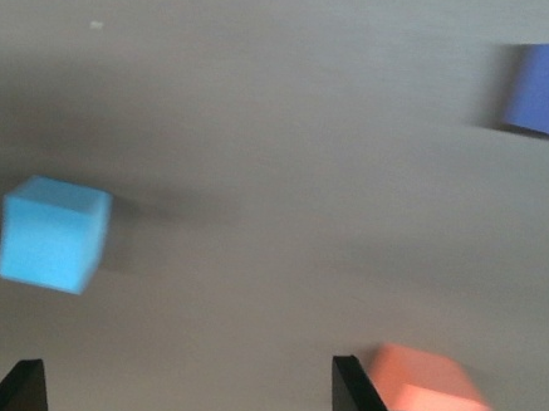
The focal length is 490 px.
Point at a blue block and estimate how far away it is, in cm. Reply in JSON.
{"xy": [55, 219], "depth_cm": 34.2}
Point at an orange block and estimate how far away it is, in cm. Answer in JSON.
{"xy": [421, 382], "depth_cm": 38.6}
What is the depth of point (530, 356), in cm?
43.0
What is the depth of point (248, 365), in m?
0.436
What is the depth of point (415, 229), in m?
0.398
